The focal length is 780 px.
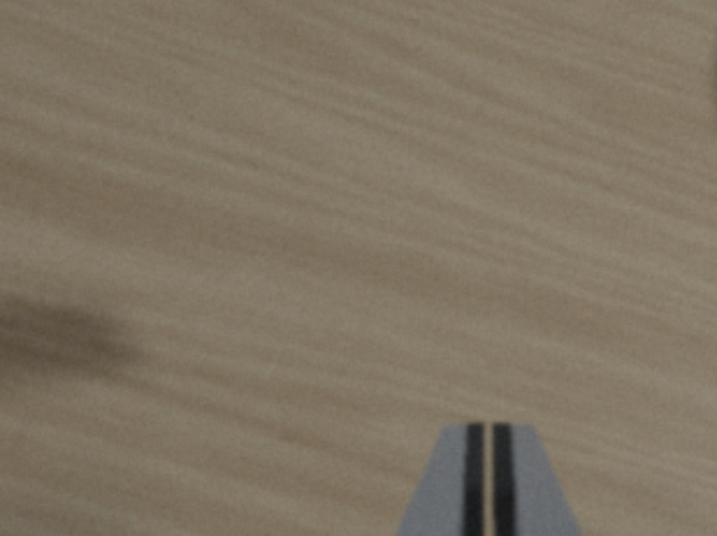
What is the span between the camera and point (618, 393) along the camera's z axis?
140 millimetres

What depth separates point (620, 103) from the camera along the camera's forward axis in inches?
6.13

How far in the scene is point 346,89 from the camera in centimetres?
15.8

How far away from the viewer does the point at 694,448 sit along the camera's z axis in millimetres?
137

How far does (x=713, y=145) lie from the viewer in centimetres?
15.3

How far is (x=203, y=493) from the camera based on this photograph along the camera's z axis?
139 mm
